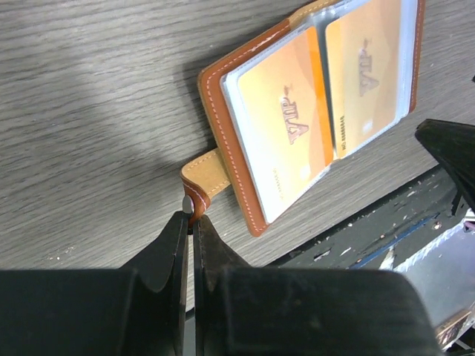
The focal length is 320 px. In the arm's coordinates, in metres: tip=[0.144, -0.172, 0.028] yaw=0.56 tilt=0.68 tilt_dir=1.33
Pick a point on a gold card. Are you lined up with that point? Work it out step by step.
Gold card: at (280, 84)
Where the gripper would land if it went straight down: (168, 200)
Offset right in the picture ≈ 0.055 m
Offset up in the picture ≈ 0.056 m
Picture right, in the arm's axes = (cos(yaw), sin(yaw)) = (cos(0.56), sin(0.56)) = (0.847, 0.531)
Picture up, in the arm's axes = (-sin(yaw), cos(yaw)) = (-0.531, 0.847)
Move = offset right × picture right + offset up × picture up = 0.055 × (0.847, 0.531) + 0.056 × (-0.531, 0.847) = (0.017, 0.077) m
Goal = tip + move = (0.144, -0.172) + (0.017, 0.077) = (0.161, -0.095) m
Distance to move = √(0.017² + 0.077²) = 0.079 m
Lined up (within 0.02 m)? 0.079 ≥ 0.02, so no
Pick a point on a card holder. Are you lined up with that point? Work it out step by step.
Card holder: at (217, 170)
Where the gripper would land if it went straight down: (168, 200)
Offset right in the picture ≈ 0.024 m
Offset up in the picture ≈ 0.014 m
Picture right, in the arm's axes = (cos(yaw), sin(yaw)) = (cos(0.56), sin(0.56)) = (0.847, 0.531)
Picture up, in the arm's axes = (-sin(yaw), cos(yaw)) = (-0.531, 0.847)
Move = offset right × picture right + offset up × picture up = 0.024 × (0.847, 0.531) + 0.014 × (-0.531, 0.847) = (0.013, 0.025) m
Goal = tip + move = (0.144, -0.172) + (0.013, 0.025) = (0.157, -0.147) m
Distance to move = √(0.013² + 0.025²) = 0.028 m
Lined up (within 0.02 m)? 0.028 ≥ 0.02, so no
